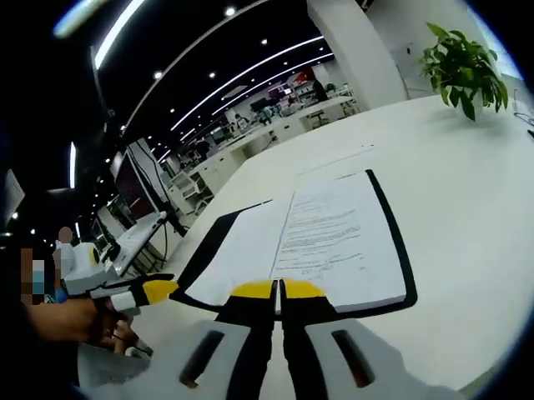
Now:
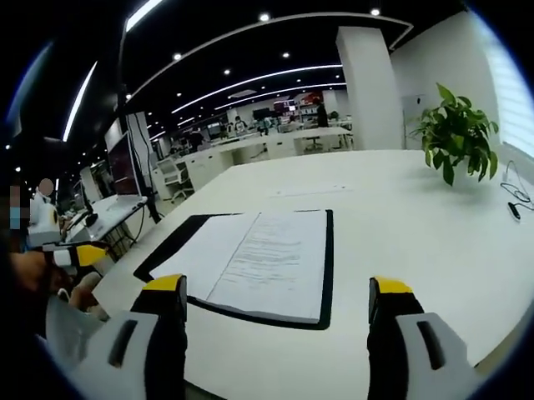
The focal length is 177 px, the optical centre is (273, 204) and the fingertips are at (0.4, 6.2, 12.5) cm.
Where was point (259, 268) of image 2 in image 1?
[315, 253]
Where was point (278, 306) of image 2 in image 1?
[354, 294]
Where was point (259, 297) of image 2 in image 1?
[326, 289]
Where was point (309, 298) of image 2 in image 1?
[388, 272]
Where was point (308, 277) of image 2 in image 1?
[377, 247]
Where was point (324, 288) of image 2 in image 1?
[400, 255]
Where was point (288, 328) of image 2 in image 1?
[372, 316]
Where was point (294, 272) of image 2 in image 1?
[358, 247]
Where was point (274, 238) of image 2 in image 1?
[320, 214]
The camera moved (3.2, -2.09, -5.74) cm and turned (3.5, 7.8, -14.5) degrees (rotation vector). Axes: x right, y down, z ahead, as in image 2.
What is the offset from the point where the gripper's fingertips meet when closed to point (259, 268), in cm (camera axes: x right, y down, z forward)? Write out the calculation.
In image 1: (315, 253)
Lens distortion: too large to triangulate
Depth by eye ~ 30.5 cm
Right of the camera ~ -2.5 cm
Down from the camera ~ 11.7 cm
Offset = (right, down, depth) - fingertips = (-2.5, 11.7, 30.5) - (0.4, 6.2, 12.5) = (-2.9, 5.5, 18.0) cm
Between the fingers? no
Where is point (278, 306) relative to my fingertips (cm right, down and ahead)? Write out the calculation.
In image 1: (354, 294)
Lens distortion: too large to triangulate
Depth by eye ~ 22.4 cm
Right of the camera ~ 0.7 cm
Down from the camera ~ 14.8 cm
Offset = (right, down, depth) - fingertips = (0.7, 14.8, 22.4) - (0.4, 6.2, 12.5) = (0.3, 8.6, 9.9) cm
Between the fingers? no
